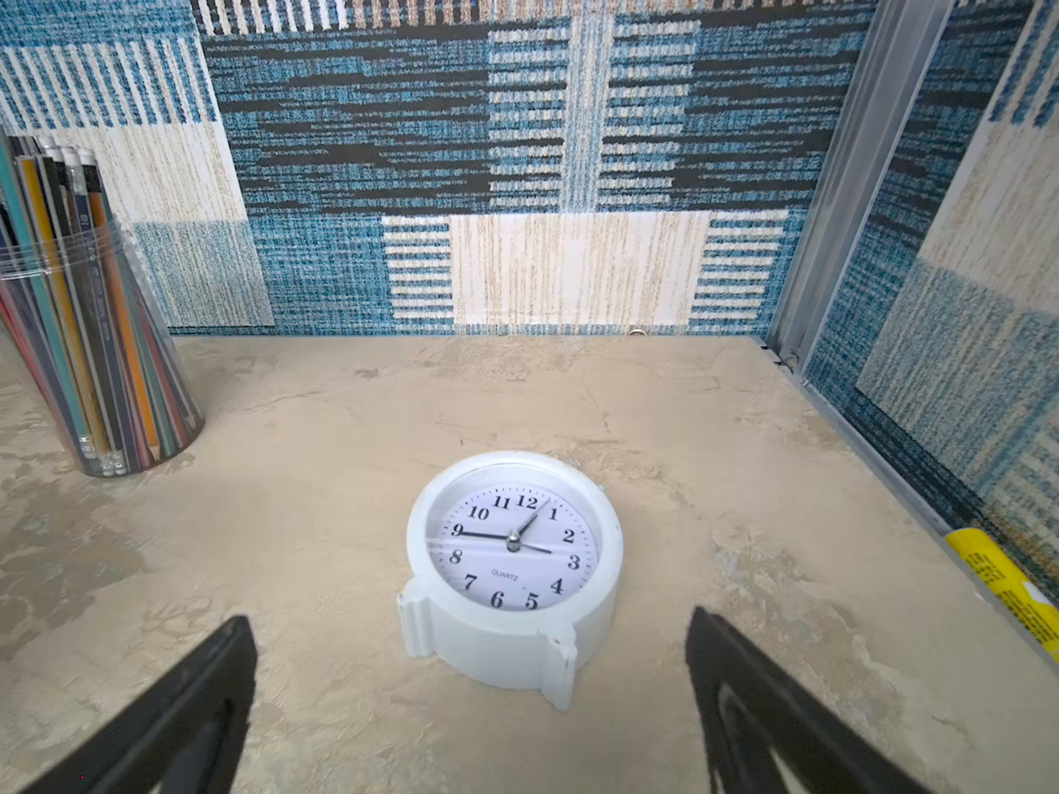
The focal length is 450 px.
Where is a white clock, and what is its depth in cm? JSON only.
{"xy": [515, 538], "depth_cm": 22.8}
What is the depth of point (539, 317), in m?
0.51
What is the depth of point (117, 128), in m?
0.43
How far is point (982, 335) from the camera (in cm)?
28.1
